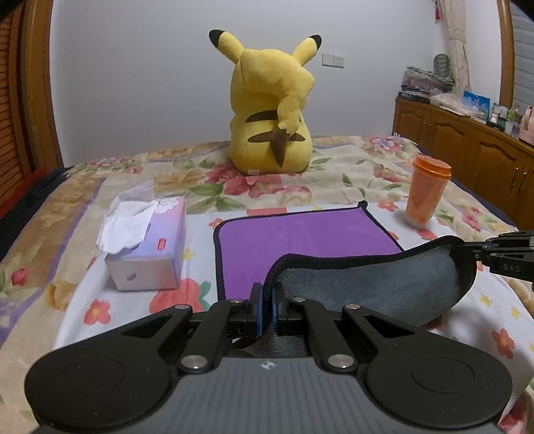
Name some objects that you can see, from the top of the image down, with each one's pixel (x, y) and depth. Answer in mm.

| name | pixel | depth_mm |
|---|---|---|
| white light switch | [327, 59] | 1377 |
| white light switch | [338, 61] | 1390 |
| yellow Pikachu plush toy | [270, 88] | 536 |
| orange cup | [431, 176] | 371 |
| purple mat | [246, 248] | 365 |
| purple tissue box | [155, 263] | 268 |

